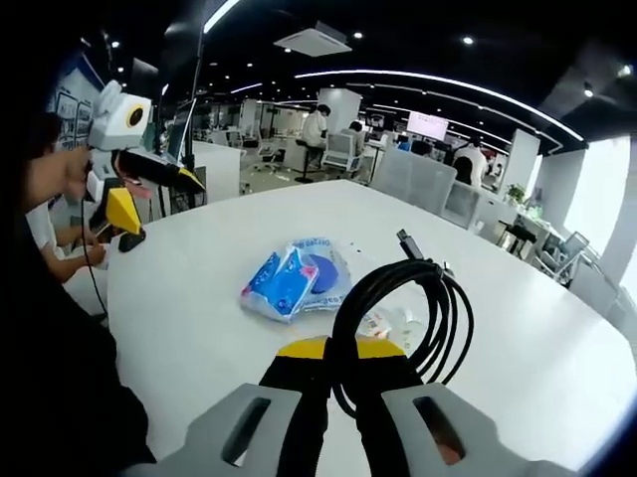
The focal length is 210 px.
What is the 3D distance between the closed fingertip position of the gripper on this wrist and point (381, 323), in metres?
0.175

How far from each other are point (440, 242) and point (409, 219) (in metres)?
0.186

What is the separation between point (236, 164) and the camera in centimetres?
185.1

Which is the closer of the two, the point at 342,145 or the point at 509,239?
the point at 509,239

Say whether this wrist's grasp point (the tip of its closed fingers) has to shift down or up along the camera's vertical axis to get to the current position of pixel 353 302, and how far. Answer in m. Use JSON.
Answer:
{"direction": "up", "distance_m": 0.023}

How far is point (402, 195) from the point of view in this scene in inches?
44.45

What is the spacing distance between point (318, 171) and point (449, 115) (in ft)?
13.072

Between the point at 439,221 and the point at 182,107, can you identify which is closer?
the point at 182,107

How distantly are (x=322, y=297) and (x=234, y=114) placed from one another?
6295 mm

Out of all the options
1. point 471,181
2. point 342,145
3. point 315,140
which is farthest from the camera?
point 315,140

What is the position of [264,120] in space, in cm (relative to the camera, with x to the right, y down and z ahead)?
(-200.6, -329.8, 479.6)

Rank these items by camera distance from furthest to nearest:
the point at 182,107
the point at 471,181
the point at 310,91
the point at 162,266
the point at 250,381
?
the point at 310,91
the point at 471,181
the point at 182,107
the point at 162,266
the point at 250,381

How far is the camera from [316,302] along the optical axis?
349mm

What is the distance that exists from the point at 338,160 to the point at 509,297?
286.0 centimetres

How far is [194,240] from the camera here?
0.452m

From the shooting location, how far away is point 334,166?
298.4cm

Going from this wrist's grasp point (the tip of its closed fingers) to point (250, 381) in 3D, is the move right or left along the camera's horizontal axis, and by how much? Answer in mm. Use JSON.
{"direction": "left", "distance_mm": 128}

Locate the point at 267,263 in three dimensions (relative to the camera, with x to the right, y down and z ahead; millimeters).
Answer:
(-133, 42, 380)

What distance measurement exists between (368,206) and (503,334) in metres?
0.688

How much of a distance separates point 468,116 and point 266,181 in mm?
5276

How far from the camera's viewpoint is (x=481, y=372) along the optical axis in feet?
0.851

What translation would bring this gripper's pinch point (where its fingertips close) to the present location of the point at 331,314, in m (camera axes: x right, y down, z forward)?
(-0.022, 0.071, 0.224)

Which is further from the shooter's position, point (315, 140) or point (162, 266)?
point (315, 140)

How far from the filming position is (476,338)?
0.331m

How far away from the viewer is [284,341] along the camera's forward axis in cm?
28.8

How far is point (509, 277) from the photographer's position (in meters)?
0.559

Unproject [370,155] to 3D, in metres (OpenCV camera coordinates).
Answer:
(0.595, -1.571, 3.582)
